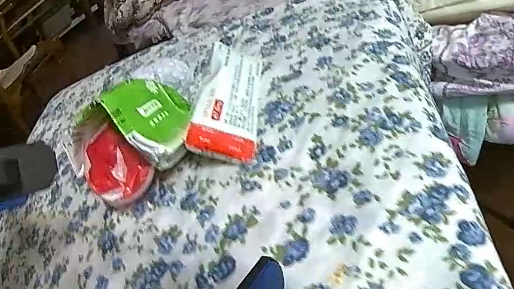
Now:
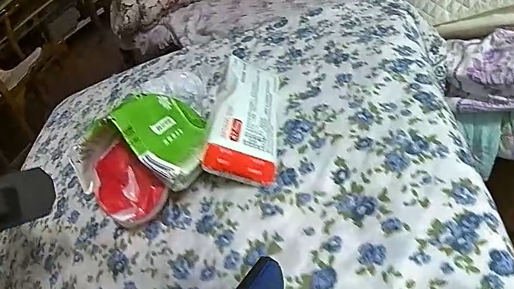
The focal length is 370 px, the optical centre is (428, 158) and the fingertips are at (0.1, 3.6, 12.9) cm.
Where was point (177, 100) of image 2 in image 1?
[164, 84]
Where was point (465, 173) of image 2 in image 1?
[437, 147]
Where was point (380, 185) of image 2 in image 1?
[354, 160]
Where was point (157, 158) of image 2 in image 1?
[143, 138]
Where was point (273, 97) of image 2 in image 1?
[255, 80]
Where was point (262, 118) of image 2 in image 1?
[243, 99]
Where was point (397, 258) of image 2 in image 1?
[367, 228]
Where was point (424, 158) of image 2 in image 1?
[397, 134]
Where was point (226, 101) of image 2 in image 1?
[209, 84]
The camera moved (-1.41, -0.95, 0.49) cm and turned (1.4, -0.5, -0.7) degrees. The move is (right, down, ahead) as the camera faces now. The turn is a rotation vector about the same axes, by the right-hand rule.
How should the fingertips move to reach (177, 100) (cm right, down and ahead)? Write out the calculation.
In image 1: (164, 84)
Lens distortion: too large to triangulate
Estimated depth ~ 20.7 cm
Right of the camera ~ -17.1 cm
Down from the camera ~ -4.0 cm
From the fingertips = (right, down, depth) - fingertips = (-17.1, -4.0, 20.7) - (0.1, 3.6, 12.9) = (-17.2, -7.6, 7.8) cm
Would the fingertips close on that exact spot? no
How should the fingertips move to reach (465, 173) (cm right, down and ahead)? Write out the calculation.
In image 1: (437, 147)
Lens distortion: small
Without the rotation = (437, 147) rotated by (-1.4, 0.5, 0.7) degrees = (440, 156)
Parallax in x = 440 - 465 = -25 px
Pixels from centre = 440 - 428 = 12 px
Depth = (focal length * move right - pixels from centre * move ahead) / parallax = (370 * (-1.41) - 12 * 0.49) / (-25) = (-521.7 - 5.88) / (-25) = -527.58 / (-25) = 21.1 cm
Right of the camera = (x - centre x) * depth / focal length = (465 - 428) * 21.1 / 370 = 2.1 cm
Down from the camera = (y - centre y) * depth / focal length = (173 - 158) * 21.1 / 370 = 0.9 cm
From the fingertips = (right, down, depth) - fingertips = (2.1, 0.9, 21.1) - (0.1, 3.6, 12.9) = (2.0, -2.7, 8.2) cm
Would the fingertips close on that exact spot? no
